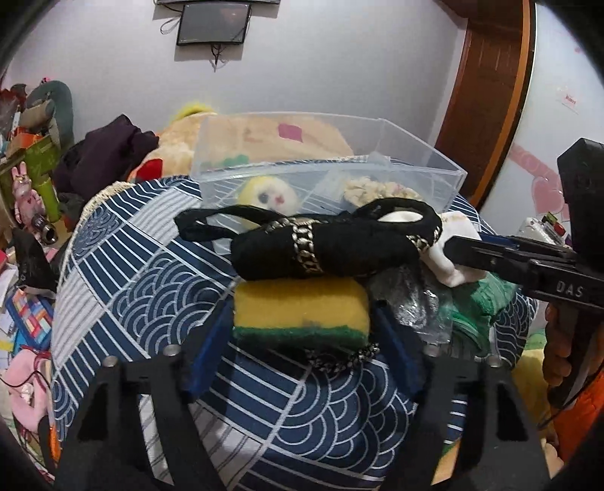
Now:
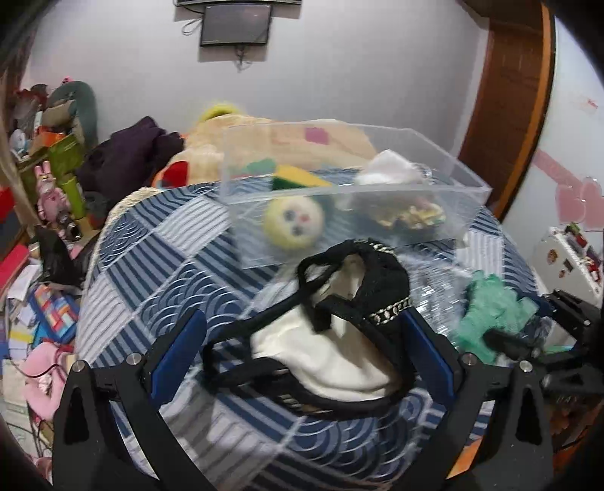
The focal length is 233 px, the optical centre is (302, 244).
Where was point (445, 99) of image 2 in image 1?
[420, 98]
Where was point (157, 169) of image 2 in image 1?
[131, 167]
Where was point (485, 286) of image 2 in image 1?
hidden
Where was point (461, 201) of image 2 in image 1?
[438, 187]
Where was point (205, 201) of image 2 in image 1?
[178, 192]
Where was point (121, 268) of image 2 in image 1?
[95, 261]
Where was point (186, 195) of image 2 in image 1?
[160, 187]
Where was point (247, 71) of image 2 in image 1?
[222, 70]
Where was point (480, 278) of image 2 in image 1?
hidden
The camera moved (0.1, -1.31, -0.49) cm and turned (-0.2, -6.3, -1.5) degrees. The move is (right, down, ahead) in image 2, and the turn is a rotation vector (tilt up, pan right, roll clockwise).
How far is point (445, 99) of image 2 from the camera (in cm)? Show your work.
Same point in image 1: (420, 98)
Lens distortion: too large to triangulate
Estimated depth ≈ 146.1 cm
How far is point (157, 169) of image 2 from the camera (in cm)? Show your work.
Same point in image 1: (131, 167)
Lens distortion: too large to triangulate
Estimated depth ≈ 52.2 cm
